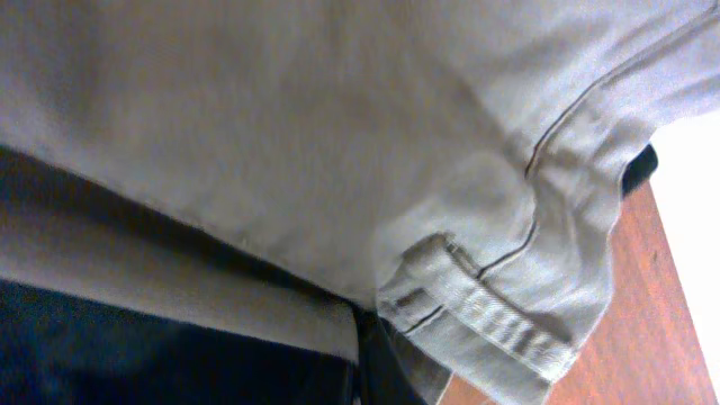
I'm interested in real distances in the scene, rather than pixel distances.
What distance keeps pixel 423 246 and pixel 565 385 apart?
163 millimetres

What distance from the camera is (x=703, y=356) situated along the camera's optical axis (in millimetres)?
280

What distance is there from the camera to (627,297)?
0.748 ft

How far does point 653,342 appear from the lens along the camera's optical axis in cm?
24.9

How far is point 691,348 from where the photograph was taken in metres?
0.27

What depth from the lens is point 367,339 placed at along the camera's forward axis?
3.02 inches

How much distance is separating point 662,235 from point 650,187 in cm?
3.8

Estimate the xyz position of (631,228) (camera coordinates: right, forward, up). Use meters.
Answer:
(0.163, 0.218, -0.015)

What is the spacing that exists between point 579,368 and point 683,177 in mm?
125

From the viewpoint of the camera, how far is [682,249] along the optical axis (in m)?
0.23

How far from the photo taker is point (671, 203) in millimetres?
217

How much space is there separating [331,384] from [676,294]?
295mm

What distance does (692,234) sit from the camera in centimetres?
22.0

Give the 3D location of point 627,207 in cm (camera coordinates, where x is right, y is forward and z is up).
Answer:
(15.7, 21.4, -0.2)

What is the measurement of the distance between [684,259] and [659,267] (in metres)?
0.02

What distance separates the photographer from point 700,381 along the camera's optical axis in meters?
0.28

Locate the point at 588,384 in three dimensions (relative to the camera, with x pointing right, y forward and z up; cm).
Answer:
(14.2, 22.5, -11.2)
